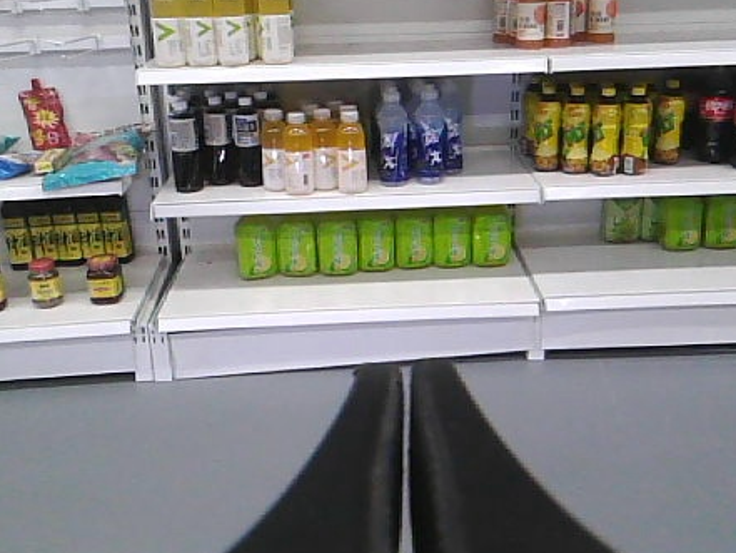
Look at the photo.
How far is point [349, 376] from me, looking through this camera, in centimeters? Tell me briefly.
Point [349, 376] has a depth from the camera of 196.4 centimeters.

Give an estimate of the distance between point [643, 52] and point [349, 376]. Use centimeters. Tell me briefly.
Straight-line distance, point [643, 52] to point [349, 376]: 99.4 centimeters.

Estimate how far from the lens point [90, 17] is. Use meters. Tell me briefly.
Relative to the camera, point [90, 17] sits at a depth of 2.001 meters.

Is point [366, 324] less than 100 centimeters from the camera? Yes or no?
no

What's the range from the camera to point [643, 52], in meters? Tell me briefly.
In camera coordinates, point [643, 52] has a depth of 1.784 meters.

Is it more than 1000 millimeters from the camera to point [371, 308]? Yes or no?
yes

